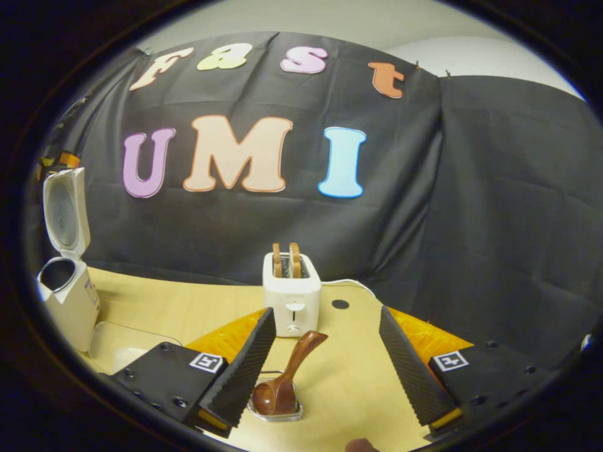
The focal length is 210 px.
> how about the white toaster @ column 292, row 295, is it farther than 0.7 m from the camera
no
